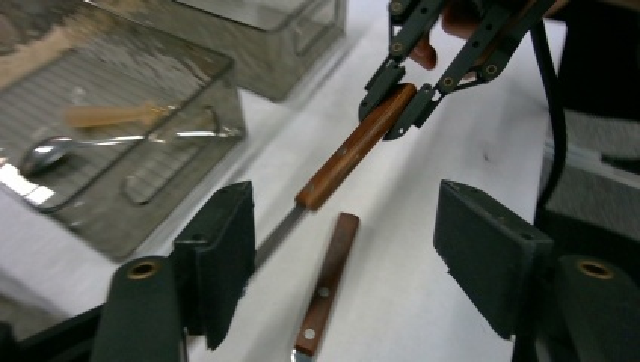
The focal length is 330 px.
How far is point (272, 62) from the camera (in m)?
0.288
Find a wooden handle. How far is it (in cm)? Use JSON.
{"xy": [379, 122], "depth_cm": 18.3}
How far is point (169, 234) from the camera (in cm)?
24.1
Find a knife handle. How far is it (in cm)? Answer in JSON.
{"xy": [310, 335], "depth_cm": 19.5}
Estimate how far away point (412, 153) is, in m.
0.290
